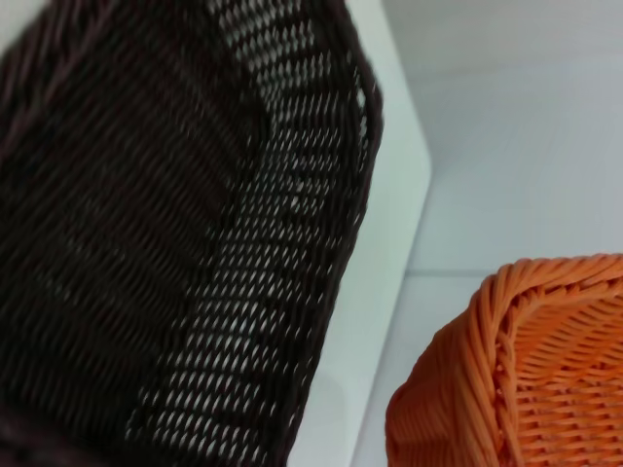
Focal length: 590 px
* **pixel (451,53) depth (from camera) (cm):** 95
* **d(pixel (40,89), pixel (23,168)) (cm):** 10
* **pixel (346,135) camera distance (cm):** 39
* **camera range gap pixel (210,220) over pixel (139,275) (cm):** 5
